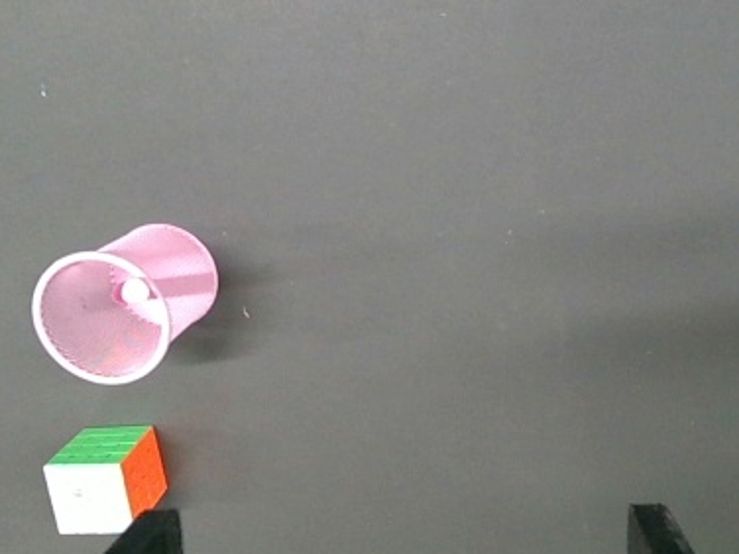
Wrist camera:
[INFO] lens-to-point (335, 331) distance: 587 mm
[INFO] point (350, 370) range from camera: 594 mm
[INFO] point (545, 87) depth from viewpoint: 504 mm
